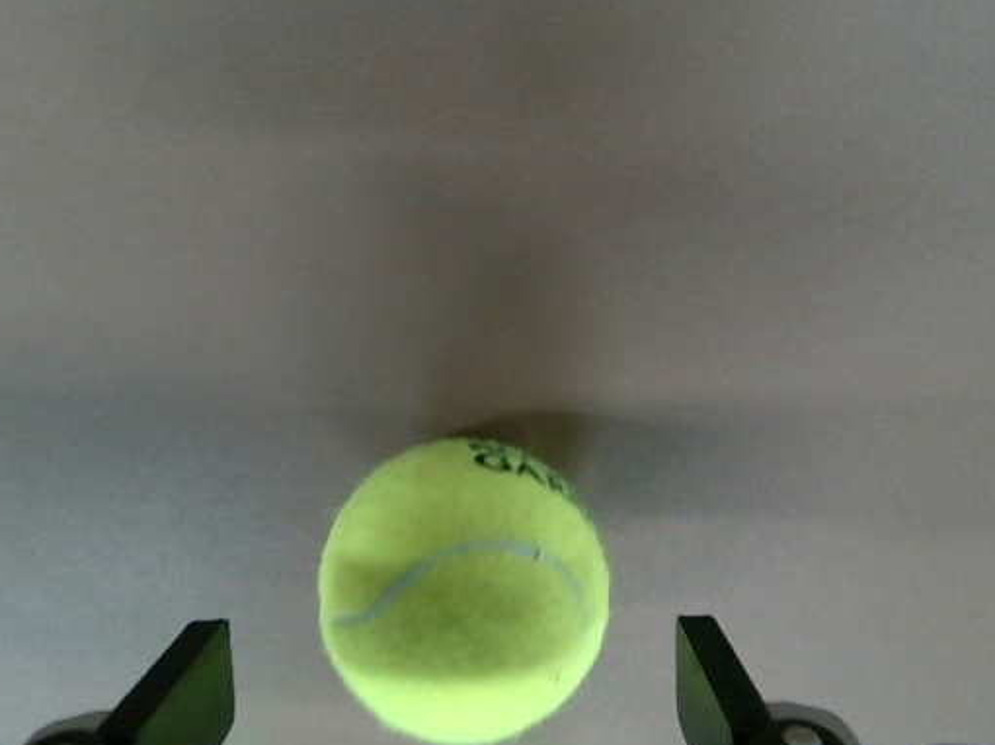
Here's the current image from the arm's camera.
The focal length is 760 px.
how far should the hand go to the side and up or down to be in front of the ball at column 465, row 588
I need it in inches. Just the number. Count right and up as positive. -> (0.1, 0.7)
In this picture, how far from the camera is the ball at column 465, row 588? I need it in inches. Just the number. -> 5.7
